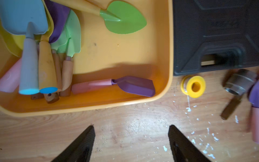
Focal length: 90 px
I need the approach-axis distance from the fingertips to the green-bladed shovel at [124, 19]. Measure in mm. The approach-axis offset between the TCP and the green-bladed shovel at [124, 19] is 193 mm.
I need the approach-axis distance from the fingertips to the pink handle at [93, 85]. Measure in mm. The approach-axis offset between the TCP and the pink handle at [93, 85] is 122 mm.
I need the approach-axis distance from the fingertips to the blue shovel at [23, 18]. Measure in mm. The approach-axis offset between the TCP and the blue shovel at [23, 18] is 146 mm.
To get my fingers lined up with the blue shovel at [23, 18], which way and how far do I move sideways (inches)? Measured sideways from the fingers, the position of the blue shovel at [23, 18] is 8 in to the left.
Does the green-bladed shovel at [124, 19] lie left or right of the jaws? The green-bladed shovel at [124, 19] is positioned to the gripper's left.
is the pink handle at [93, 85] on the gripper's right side No
